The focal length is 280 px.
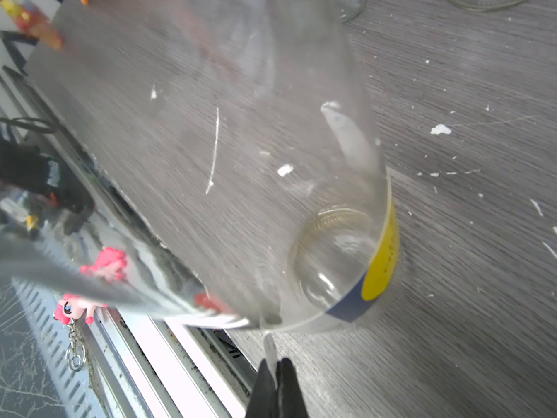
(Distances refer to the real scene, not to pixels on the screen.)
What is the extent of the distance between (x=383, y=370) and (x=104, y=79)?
400mm

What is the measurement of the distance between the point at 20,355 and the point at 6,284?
8.5 centimetres

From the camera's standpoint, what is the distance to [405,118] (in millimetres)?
185

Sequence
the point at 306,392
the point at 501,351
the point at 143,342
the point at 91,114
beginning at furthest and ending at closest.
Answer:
1. the point at 91,114
2. the point at 143,342
3. the point at 306,392
4. the point at 501,351

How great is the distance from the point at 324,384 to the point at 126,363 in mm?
163

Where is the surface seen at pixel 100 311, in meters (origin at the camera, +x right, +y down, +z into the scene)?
(-0.160, 0.086, 0.251)

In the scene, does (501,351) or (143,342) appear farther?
(143,342)

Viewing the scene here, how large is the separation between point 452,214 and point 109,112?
35.0 cm

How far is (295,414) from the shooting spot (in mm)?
67

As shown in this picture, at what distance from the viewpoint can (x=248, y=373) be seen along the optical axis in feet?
0.62

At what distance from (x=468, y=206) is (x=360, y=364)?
105 mm

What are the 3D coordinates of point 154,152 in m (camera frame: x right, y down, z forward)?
(-0.121, -0.052, 0.274)

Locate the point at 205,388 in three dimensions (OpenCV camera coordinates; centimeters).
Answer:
(-5.2, 12.0, 19.7)

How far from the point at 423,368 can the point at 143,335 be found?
0.20 meters

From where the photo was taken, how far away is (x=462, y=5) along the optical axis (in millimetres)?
186

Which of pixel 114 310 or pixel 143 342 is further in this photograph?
pixel 114 310

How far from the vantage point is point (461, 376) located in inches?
5.56

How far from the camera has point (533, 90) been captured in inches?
6.27

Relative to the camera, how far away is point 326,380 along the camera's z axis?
16.5cm

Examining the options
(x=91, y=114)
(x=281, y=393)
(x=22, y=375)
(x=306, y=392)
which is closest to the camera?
(x=281, y=393)

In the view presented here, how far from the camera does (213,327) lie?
0.21 meters

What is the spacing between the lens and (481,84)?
171 millimetres

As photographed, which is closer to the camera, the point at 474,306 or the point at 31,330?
the point at 474,306
